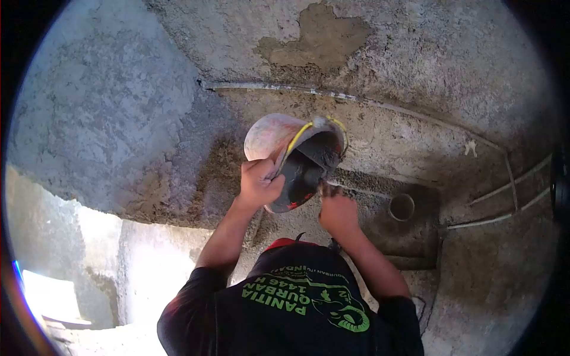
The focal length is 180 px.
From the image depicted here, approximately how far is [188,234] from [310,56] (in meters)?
1.88

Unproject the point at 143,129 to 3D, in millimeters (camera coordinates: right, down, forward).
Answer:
(-586, -216, 565)

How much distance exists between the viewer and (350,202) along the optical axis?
412 mm

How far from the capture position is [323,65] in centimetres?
59.7

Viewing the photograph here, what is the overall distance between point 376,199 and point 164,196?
154.3 centimetres

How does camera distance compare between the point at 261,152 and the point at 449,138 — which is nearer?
the point at 261,152

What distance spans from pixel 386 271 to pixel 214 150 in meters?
1.09

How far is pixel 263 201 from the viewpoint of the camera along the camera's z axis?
37.6cm

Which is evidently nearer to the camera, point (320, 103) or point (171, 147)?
point (171, 147)

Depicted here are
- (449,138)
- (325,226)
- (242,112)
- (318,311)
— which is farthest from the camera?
(242,112)

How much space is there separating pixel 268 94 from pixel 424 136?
87.8 cm

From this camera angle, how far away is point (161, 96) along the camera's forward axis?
60.1cm

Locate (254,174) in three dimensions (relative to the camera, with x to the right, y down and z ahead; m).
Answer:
(-0.058, -0.012, 0.345)

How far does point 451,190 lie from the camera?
3.609ft

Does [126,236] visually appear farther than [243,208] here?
Yes

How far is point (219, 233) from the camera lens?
39.5 centimetres

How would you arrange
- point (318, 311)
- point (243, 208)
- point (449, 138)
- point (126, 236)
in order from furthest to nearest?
point (126, 236), point (449, 138), point (243, 208), point (318, 311)

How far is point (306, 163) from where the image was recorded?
0.62 meters

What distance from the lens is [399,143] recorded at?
3.018 feet

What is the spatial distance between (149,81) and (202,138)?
485 mm

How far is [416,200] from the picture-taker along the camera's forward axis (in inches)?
49.88

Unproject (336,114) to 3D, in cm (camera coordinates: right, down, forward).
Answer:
(27.4, -35.8, 89.7)

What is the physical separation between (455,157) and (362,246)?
1.04 metres
